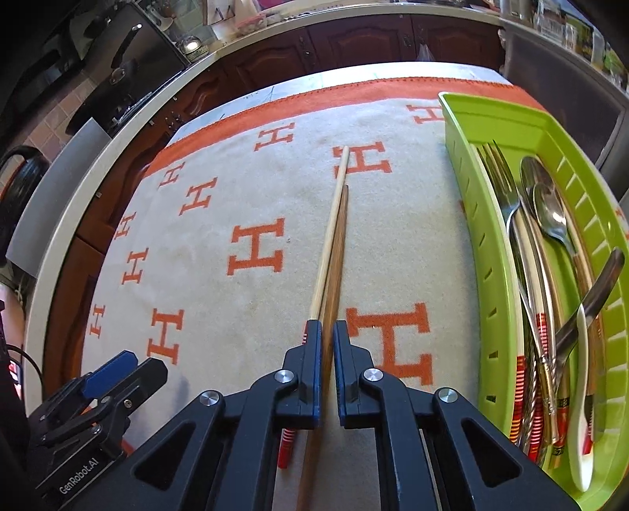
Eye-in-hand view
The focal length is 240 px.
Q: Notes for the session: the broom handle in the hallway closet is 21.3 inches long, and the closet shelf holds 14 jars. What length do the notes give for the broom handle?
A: 21.3 inches
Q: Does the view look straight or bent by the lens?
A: Bent, with wide-angle curving
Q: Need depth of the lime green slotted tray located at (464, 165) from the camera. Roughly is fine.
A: Around 5 inches.
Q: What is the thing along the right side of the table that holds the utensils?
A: It is a lime green plastic tray with slotted sides.
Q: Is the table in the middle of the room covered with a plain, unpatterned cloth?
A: No, the cloth has a repeated orange-brown design on it.
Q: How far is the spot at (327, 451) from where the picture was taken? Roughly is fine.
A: Around 4 inches.
